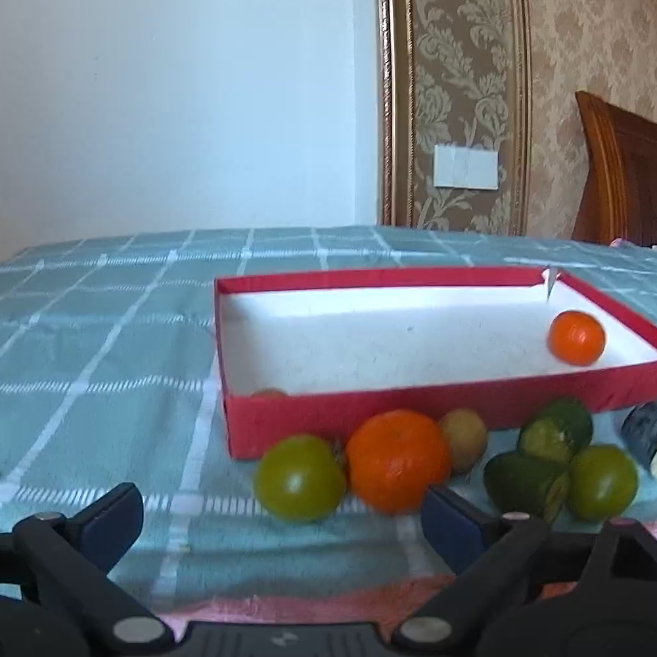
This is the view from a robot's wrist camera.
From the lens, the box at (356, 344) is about 334 mm away.
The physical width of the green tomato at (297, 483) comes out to 33 mm.
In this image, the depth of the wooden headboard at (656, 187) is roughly 1052 mm.
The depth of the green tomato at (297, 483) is 176 mm.
